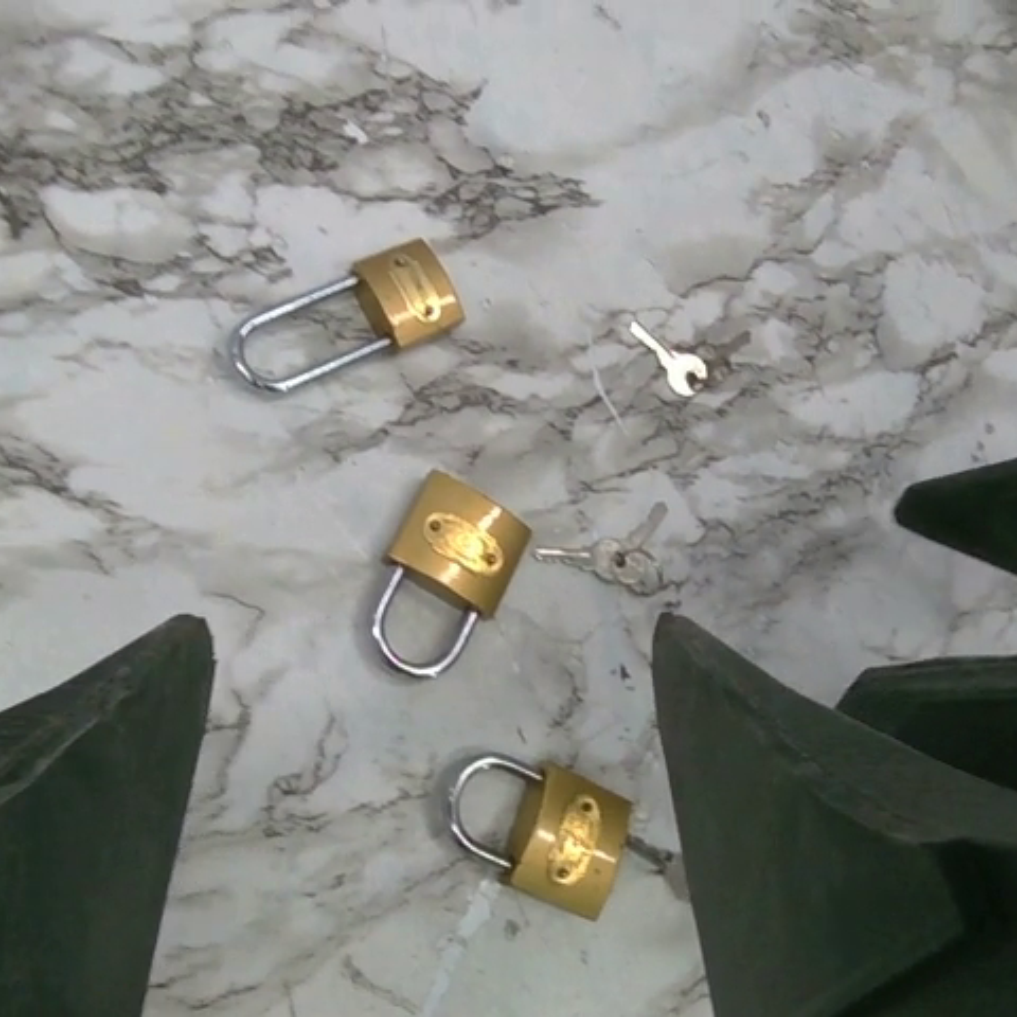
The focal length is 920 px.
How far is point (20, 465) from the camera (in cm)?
23.5
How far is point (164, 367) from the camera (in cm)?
25.6
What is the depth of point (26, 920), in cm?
8.6
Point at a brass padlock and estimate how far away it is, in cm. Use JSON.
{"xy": [462, 539], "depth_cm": 26.9}
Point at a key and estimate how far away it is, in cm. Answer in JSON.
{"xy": [687, 371], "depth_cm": 33.4}
